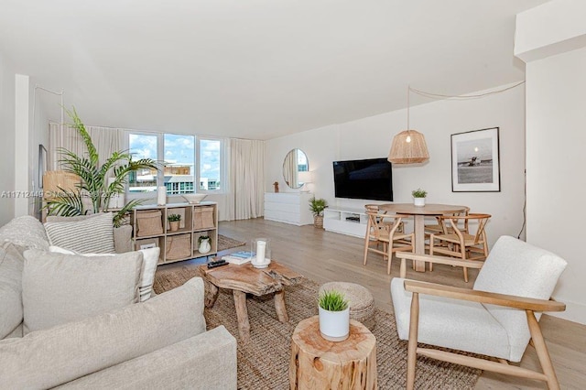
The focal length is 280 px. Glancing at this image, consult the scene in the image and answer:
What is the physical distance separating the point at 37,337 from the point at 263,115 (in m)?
5.07

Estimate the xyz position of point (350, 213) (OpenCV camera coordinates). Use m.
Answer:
(1.19, 0.39, 5.71)

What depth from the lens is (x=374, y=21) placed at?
226cm

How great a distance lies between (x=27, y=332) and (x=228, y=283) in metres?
1.10

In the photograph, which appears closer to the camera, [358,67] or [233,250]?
[358,67]

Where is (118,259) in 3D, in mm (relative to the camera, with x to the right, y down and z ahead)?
(-710, 263, 1121)

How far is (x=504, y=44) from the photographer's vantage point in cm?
270

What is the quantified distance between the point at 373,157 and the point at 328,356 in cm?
500

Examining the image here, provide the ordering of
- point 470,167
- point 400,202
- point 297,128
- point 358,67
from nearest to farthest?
point 358,67 → point 470,167 → point 400,202 → point 297,128

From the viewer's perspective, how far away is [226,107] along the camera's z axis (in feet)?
15.6

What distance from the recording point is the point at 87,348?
78cm

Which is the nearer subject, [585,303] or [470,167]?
[585,303]

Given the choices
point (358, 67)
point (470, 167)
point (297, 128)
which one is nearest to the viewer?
point (358, 67)

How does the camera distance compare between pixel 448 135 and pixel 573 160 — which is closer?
pixel 573 160

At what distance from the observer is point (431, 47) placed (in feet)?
8.87

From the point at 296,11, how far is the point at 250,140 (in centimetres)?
635

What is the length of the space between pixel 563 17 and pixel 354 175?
3923 millimetres

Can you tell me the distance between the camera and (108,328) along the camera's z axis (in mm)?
833

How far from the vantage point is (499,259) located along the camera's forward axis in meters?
1.77

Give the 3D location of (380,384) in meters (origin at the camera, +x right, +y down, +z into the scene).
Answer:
(0.51, 1.09, 1.59)

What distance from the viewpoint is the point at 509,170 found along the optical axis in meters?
3.92

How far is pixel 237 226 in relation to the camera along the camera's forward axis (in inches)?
271

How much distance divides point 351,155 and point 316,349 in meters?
5.34
